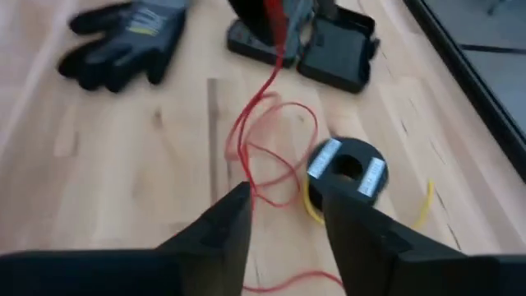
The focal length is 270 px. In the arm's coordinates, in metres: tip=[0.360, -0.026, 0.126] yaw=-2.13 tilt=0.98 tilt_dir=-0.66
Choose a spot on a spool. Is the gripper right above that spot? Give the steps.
Spool: pixel (346, 164)
Spot straight below the gripper: (255, 264)
Gap right in the image: about 0.077 m
Gap up in the image: about 0.077 m
Image right, in the arm's axes = (cos(yaw), sin(yaw)) = (cos(-2.13), sin(-2.13)) = (-0.531, -0.848)
Image up, in the arm's axes = (-sin(yaw), cos(yaw)) = (0.848, -0.531)
Move = gap right * image right + gap up * image up = 0.077 * (-0.531, -0.848) + 0.077 * (0.848, -0.531) = (0.024, -0.106) m
New position = tip + move = (0.360, -0.026) + (0.024, -0.106) = (0.384, -0.132) m
Distance to move = sqrt(0.024^2 + (-0.106)^2) = 0.109 m
Lined up (within 0.02 m)? 0.109 >= 0.02, so no
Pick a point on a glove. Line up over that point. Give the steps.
Glove: pixel (141, 24)
Spot straight below the gripper: (255, 264)
Gap right in the image: about -0.143 m
Gap up in the image: about 0.254 m
Image right, in the arm's axes = (cos(yaw), sin(yaw)) = (cos(-2.13), sin(-2.13)) = (-0.531, -0.848)
Image up, in the arm's axes = (-sin(yaw), cos(yaw)) = (0.848, -0.531)
Move = gap right * image right + gap up * image up = -0.143 * (-0.531, -0.848) + 0.254 * (0.848, -0.531) = (0.291, -0.014) m
New position = tip + move = (0.360, -0.026) + (0.291, -0.014) = (0.651, -0.040) m
Distance to move = sqrt(0.291^2 + (-0.014)^2) = 0.291 m
Lined up before the move (within 0.02 m)? 0.291 >= 0.02, so no
